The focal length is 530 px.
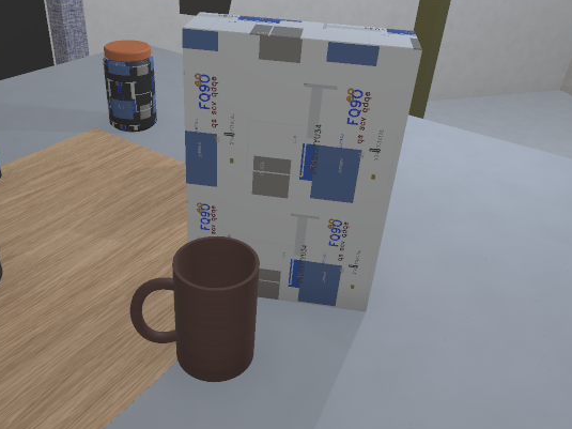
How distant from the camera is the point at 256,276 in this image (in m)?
0.423

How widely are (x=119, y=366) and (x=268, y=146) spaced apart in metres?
0.234

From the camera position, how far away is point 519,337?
0.536 m

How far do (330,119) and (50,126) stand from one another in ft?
1.971

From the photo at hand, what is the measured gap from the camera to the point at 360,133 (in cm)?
44.2

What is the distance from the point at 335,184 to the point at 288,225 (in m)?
0.062

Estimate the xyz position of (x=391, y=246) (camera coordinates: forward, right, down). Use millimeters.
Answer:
(648, 128, 39)

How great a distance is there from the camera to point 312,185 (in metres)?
0.473

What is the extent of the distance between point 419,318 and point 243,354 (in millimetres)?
196

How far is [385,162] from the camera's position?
45.4cm

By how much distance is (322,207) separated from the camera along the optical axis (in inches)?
19.07

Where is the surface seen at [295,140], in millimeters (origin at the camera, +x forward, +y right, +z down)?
(452, 8, -63)

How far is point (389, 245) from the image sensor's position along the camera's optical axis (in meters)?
0.650

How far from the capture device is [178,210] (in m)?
0.677
